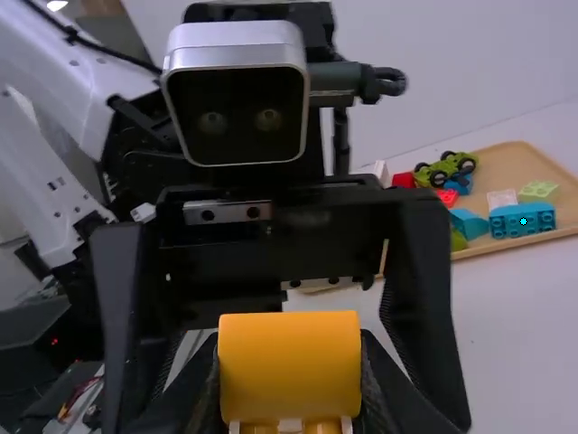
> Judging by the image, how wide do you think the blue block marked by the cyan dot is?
I'd estimate 4 cm.
